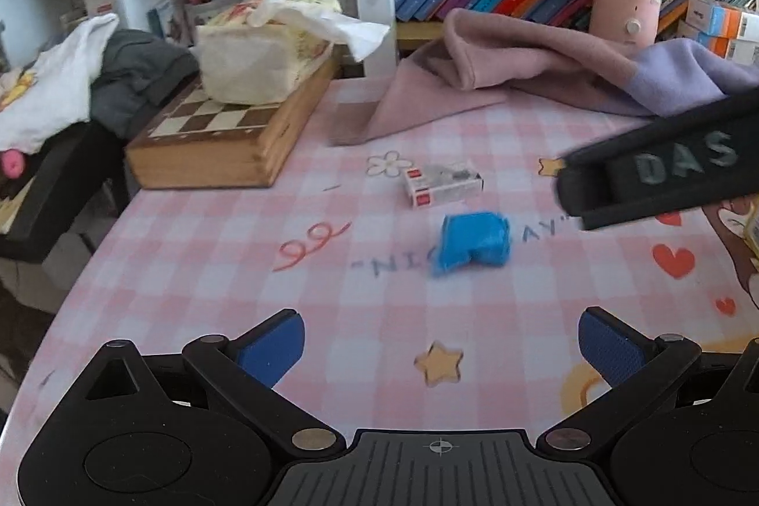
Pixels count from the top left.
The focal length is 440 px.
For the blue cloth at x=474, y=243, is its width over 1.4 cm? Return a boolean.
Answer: true
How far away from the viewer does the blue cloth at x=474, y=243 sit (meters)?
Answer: 0.264 m
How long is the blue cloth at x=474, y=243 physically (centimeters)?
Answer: 4.6 cm
